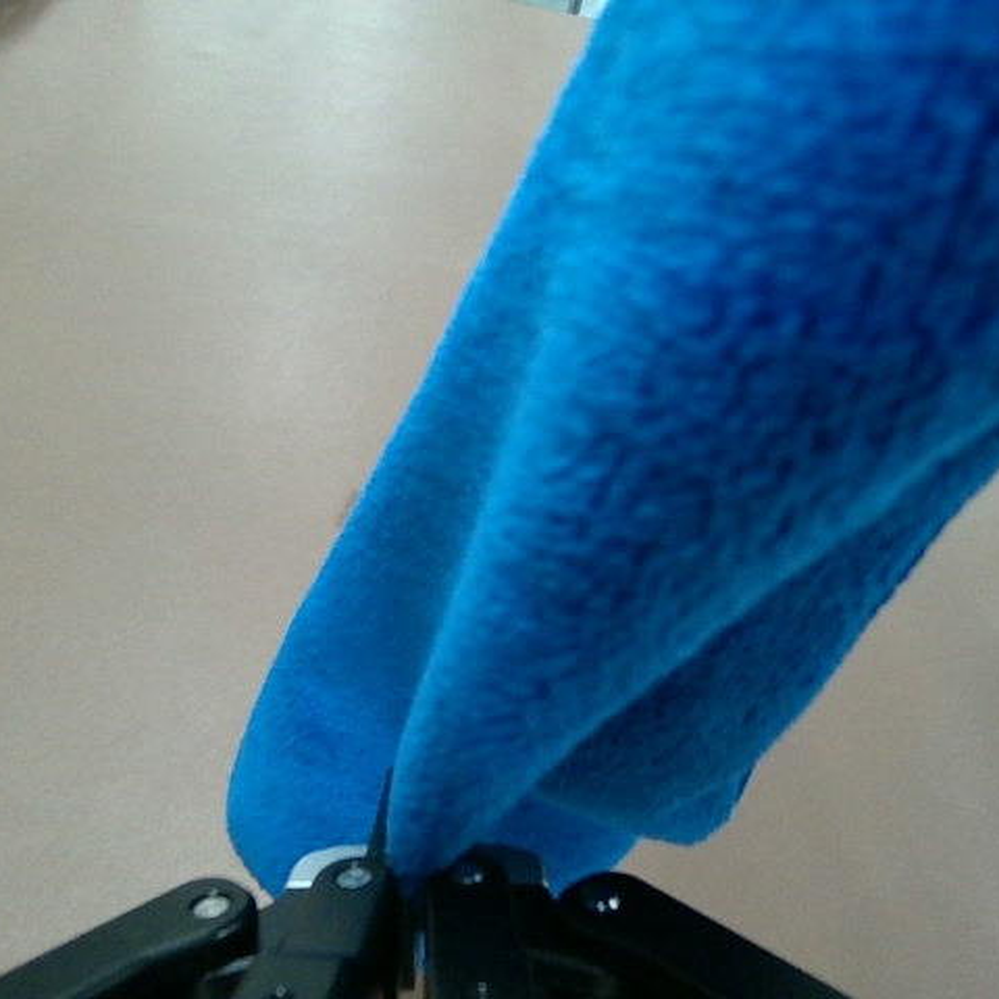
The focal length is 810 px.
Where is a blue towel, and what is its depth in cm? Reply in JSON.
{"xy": [816, 250], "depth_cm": 7.1}
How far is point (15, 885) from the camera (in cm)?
30.0
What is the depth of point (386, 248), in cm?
65.3
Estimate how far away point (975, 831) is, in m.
0.389
